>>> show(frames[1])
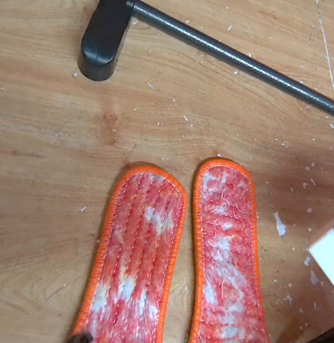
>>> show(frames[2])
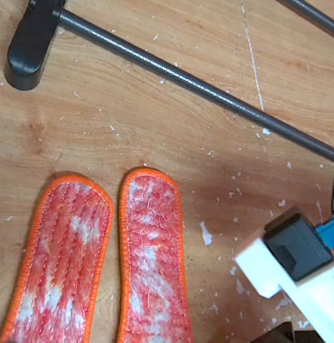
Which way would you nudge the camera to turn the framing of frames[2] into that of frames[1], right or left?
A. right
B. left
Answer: B.
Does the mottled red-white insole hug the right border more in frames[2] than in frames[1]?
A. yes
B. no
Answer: B.
